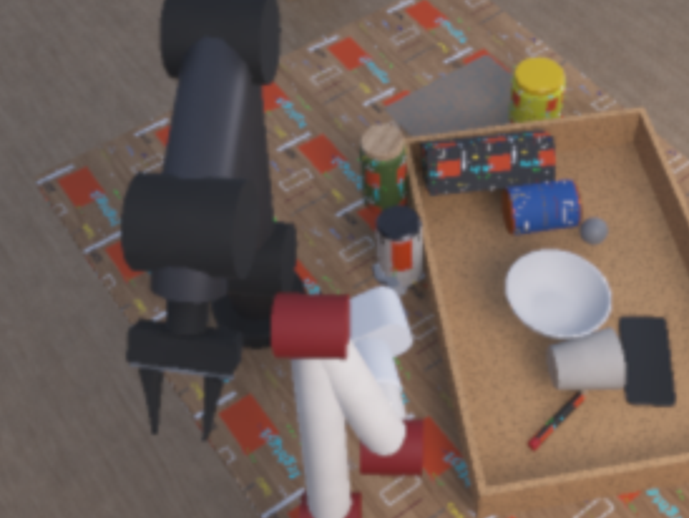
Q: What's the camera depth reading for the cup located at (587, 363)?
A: Roughly 1.25 m.
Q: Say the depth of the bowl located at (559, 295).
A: Roughly 1.36 m.
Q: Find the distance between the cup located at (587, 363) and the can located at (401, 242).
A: Roughly 0.30 m.
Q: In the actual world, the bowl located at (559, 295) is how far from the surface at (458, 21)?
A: Roughly 0.66 m.
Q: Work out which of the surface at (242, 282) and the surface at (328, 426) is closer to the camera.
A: The surface at (328, 426).
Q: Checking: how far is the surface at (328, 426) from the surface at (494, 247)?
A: Roughly 0.59 m.
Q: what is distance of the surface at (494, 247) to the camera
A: Roughly 1.47 m.
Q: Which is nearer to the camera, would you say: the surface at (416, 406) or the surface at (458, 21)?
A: The surface at (416, 406).
